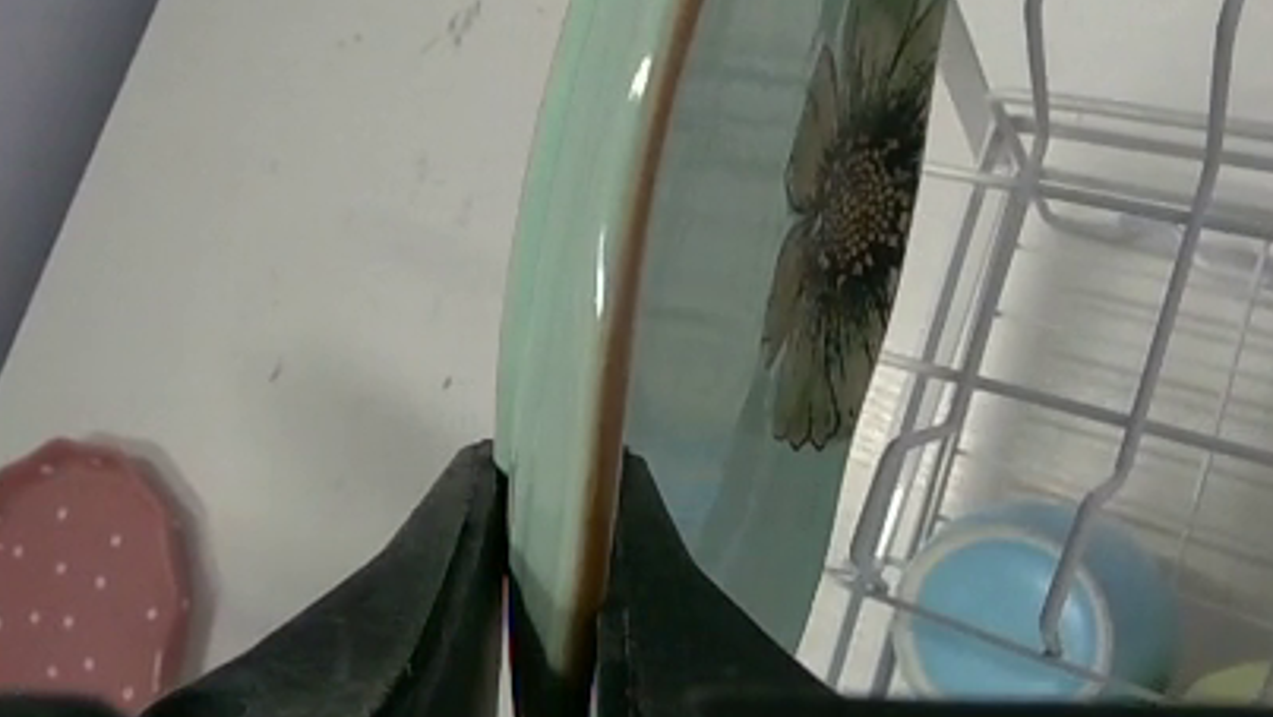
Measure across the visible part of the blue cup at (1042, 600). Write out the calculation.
True span ~ 7.9 cm
Endpoints: (904, 600), (1176, 600)
Span in the image = 1176 - 904 = 272 px
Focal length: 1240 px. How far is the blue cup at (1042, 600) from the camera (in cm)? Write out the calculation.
Distance = focal length * true span / span in the image = 1240 * 7.9 / 272 = 36.0 cm
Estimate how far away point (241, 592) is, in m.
0.658
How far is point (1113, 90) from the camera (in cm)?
50.1
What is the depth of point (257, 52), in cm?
74.6
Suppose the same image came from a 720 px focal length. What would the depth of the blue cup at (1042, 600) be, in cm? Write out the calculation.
Distance = focal length * true span / span in the image = 720 * 7.9 / 272 = 20.9 cm
